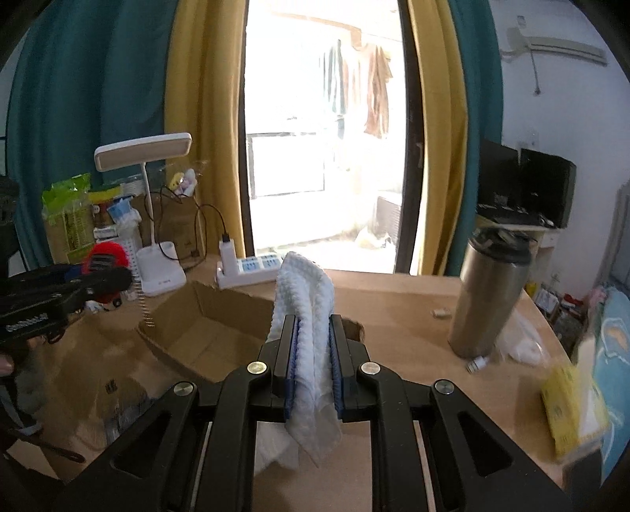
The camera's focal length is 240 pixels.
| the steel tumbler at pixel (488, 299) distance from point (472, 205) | 856 millimetres. |
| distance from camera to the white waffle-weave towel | 127 millimetres. |
